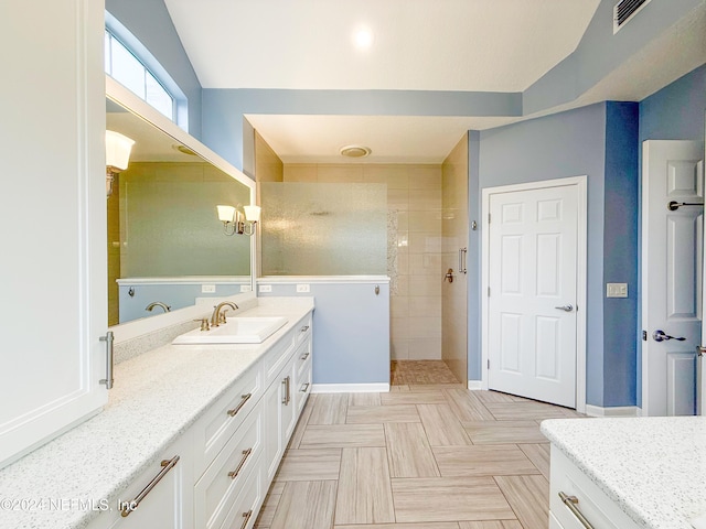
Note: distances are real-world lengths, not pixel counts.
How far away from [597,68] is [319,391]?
3438 mm

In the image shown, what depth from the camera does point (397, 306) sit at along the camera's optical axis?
394cm

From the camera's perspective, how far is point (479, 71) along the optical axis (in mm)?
2418

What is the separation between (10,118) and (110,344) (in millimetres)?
609

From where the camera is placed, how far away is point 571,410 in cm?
252

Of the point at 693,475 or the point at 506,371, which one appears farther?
the point at 506,371

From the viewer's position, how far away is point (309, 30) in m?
2.14

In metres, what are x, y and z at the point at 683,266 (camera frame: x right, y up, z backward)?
(2.06, -0.01, -1.82)

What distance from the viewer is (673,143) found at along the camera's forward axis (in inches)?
70.7

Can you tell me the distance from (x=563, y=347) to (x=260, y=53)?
3.53 m

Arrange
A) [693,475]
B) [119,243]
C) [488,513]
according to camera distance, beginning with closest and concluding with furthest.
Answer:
[693,475] → [119,243] → [488,513]

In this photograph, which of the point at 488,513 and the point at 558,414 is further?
the point at 558,414

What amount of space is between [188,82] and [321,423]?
296cm

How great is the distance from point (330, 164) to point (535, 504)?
3716 millimetres

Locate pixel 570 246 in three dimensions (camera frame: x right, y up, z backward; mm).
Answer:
(1861, 155, -2486)

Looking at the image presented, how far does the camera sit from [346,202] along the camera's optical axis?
9.75 feet

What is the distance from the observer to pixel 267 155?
320cm

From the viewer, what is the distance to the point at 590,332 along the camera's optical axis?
2430mm

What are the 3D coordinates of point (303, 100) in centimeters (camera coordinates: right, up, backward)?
(-43, 145, -258)

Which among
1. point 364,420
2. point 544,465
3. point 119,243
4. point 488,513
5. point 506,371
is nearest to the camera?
point 119,243

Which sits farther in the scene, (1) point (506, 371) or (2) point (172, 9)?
(1) point (506, 371)

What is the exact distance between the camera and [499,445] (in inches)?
81.0

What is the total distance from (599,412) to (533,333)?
0.75 m
